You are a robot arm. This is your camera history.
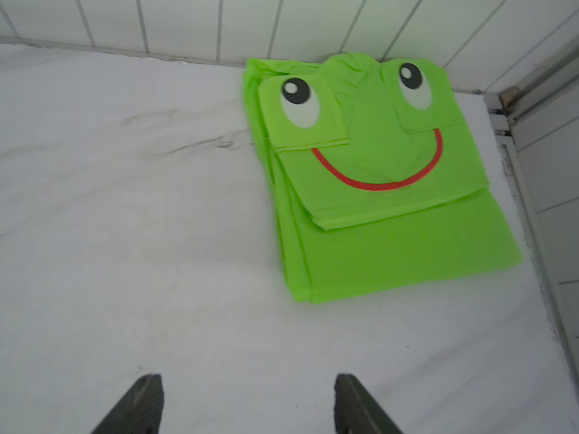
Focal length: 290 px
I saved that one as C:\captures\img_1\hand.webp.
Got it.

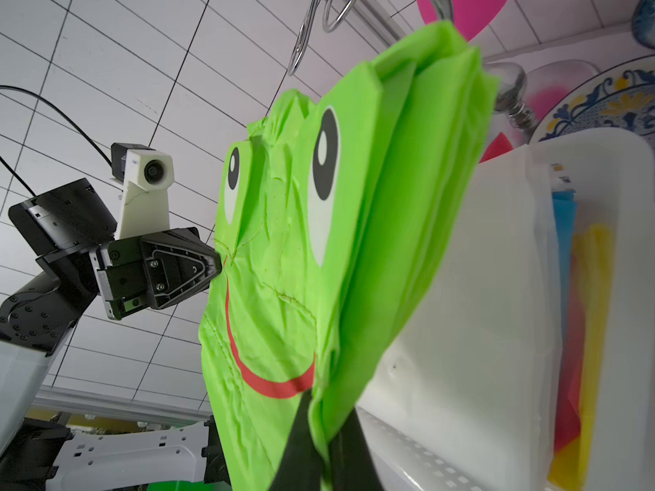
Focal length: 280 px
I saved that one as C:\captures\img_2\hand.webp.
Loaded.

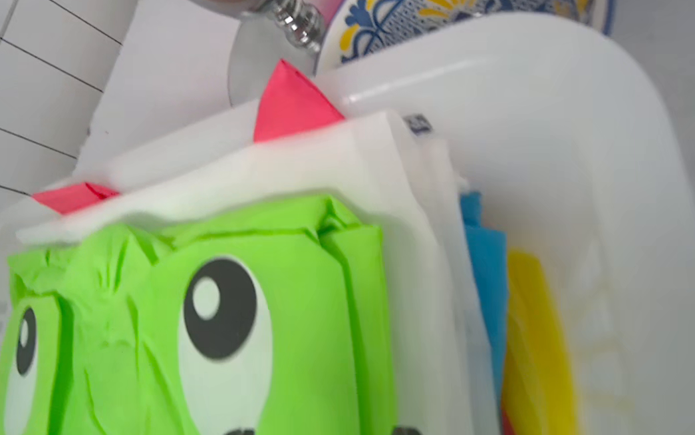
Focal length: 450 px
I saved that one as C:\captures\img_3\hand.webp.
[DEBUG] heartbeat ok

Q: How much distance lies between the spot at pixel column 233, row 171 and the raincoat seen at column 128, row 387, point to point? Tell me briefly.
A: Somewhere around 83 millimetres.
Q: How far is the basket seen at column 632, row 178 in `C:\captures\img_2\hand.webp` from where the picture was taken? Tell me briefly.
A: Close to 174 millimetres.
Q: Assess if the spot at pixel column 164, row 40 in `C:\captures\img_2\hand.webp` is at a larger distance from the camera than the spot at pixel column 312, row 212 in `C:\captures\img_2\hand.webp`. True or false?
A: True
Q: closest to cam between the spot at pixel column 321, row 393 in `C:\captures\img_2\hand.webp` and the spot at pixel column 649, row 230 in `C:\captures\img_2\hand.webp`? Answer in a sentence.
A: The spot at pixel column 321, row 393 in `C:\captures\img_2\hand.webp` is closest.
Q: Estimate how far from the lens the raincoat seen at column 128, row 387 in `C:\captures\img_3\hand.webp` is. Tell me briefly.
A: Depth: 161 millimetres.
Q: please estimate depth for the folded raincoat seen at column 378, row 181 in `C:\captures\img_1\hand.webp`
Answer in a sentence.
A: It's roughly 295 millimetres from the lens.
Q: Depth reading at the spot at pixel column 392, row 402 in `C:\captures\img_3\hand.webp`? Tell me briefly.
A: 113 millimetres, roughly.
